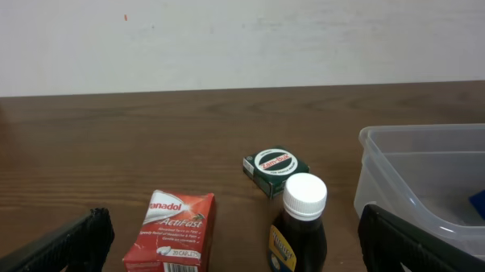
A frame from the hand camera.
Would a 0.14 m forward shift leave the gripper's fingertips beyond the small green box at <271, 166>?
no
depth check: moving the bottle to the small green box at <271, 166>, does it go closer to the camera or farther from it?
farther
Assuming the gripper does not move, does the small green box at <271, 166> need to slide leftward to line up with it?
yes
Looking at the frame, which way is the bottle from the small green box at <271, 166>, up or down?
down
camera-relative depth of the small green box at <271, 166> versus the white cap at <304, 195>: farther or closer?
farther
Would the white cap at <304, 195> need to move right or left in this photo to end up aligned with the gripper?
left
